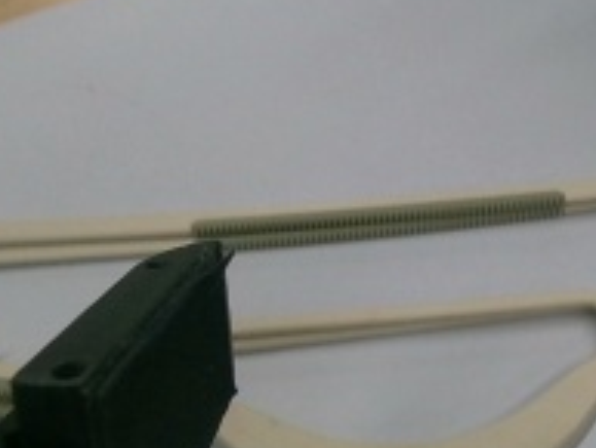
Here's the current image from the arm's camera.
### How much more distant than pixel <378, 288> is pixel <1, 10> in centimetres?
With pixel <378, 288> set to zero depth, pixel <1, 10> sits at 22.5 centimetres.

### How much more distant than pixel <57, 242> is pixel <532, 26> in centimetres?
With pixel <57, 242> set to zero depth, pixel <532, 26> sits at 9.4 centimetres.

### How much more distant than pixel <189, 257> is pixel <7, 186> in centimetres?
With pixel <189, 257> set to zero depth, pixel <7, 186> sits at 22.0 centimetres.

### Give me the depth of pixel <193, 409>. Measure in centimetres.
The z-distance from the camera to pixel <193, 409> is 8.4 centimetres.

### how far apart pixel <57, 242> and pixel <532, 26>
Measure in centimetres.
The straight-line distance between pixel <57, 242> and pixel <532, 26> is 27.5 centimetres.

